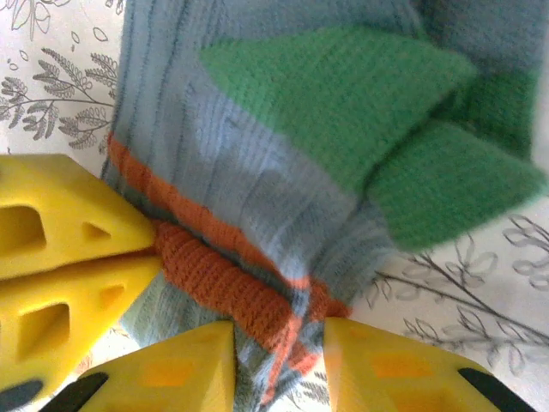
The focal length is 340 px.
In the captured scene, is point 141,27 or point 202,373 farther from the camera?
point 141,27

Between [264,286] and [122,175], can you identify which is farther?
[122,175]

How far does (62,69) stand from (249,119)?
9.3cm

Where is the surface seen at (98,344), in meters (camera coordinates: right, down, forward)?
(-0.088, 0.068, 0.164)

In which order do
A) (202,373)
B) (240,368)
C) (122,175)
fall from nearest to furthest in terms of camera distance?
(202,373) → (240,368) → (122,175)

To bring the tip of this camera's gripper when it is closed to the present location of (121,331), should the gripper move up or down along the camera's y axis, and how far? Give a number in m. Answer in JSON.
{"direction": "down", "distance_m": 0.021}

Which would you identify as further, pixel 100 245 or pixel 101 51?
pixel 101 51

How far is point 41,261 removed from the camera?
72mm

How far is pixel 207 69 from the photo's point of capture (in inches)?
3.07

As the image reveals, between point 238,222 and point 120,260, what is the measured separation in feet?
0.103

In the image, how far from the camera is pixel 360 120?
61 mm

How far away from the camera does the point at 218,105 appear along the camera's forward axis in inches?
3.07

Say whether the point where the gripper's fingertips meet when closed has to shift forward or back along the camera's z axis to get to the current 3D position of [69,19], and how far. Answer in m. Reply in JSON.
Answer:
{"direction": "forward", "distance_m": 0.020}

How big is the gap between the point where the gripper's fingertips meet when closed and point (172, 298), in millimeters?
32

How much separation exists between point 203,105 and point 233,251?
0.125ft

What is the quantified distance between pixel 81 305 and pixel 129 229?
0.80 inches

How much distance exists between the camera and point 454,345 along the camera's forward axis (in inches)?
3.14

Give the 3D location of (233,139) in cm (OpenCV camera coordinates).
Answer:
(-1.0, -1.5, 7.9)

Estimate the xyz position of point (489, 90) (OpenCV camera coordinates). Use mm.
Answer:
(39, -21, 61)

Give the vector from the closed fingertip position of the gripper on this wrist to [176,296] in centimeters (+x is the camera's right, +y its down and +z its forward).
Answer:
(-2.9, -1.0, 0.0)

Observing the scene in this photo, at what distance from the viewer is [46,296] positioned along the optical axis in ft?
0.239

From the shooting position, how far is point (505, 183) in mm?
54

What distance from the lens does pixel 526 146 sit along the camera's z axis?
0.202 ft

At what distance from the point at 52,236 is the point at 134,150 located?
0.037 meters

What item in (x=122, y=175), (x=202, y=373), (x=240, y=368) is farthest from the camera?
(x=122, y=175)

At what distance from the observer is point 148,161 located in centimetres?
9.8
